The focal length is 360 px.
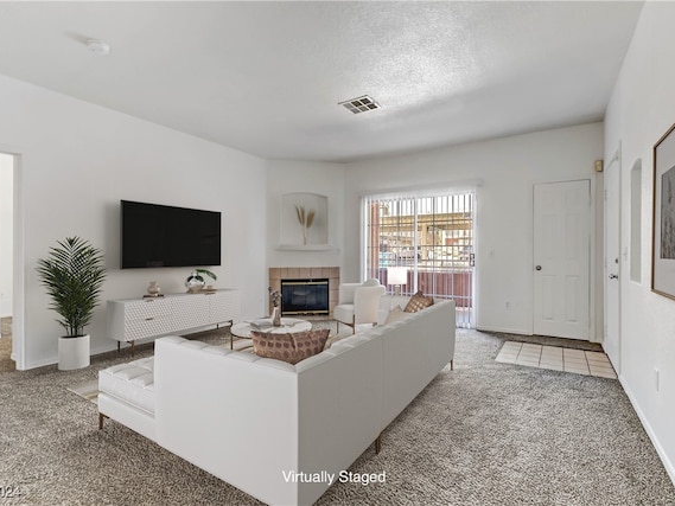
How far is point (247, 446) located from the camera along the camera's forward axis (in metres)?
1.50

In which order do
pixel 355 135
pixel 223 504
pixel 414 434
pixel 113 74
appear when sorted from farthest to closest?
pixel 355 135, pixel 113 74, pixel 414 434, pixel 223 504

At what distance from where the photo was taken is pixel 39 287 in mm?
3507

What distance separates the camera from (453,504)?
5.33ft

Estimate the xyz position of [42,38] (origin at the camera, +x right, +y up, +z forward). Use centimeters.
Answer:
(-225, 163, 268)

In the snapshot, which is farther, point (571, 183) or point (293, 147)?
point (293, 147)

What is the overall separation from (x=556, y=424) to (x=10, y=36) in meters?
4.81

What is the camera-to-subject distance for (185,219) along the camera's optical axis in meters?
4.73

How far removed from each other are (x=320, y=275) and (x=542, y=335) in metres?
3.53

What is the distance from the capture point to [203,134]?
4.93 metres

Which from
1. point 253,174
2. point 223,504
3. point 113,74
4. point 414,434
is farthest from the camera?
point 253,174

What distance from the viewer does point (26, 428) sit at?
229 centimetres

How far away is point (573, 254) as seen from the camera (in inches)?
184

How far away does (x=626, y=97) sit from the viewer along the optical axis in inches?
117

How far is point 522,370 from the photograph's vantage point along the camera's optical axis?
3.47 meters

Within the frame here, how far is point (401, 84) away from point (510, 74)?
965 millimetres

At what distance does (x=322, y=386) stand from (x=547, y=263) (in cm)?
445

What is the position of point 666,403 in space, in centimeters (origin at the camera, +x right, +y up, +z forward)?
(176, -81, 194)

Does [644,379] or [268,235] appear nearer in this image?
[644,379]

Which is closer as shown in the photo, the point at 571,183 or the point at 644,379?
the point at 644,379

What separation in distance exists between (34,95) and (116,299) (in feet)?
7.28

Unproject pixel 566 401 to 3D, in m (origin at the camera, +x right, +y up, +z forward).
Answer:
(1.76, -1.14, 2.77)

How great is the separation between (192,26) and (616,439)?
392cm
